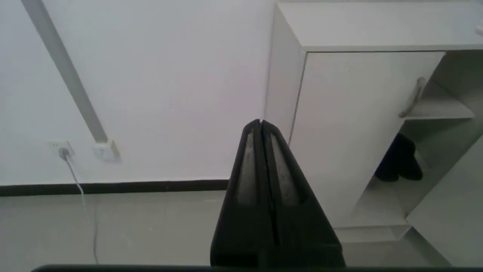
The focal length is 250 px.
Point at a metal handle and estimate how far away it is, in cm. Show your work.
Pixel: (415, 98)
Opposite edges: (404, 117), (424, 77)
Span in pixels = √((424 - 404)² + (117 - 77)²) = 45 px
Real span ≈ 8.3 cm
Depth = focal length · real span / span in pixels = 250 · 8.3 / 45 = 46.1 cm
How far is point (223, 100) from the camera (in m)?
0.764
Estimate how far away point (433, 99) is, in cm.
64.8
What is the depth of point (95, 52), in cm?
64.4
